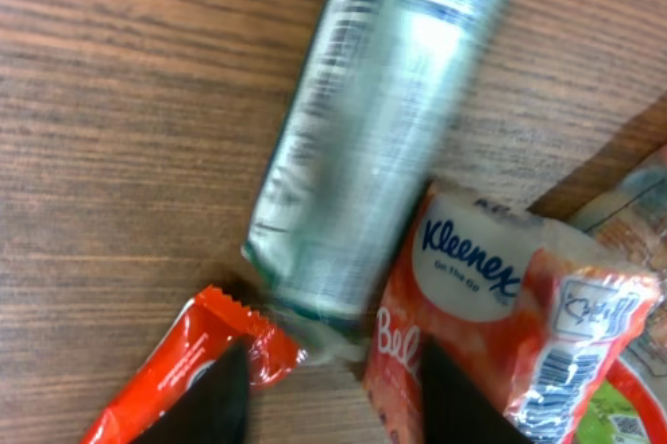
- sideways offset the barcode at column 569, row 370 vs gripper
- I'd say 4.8 cm to the right.
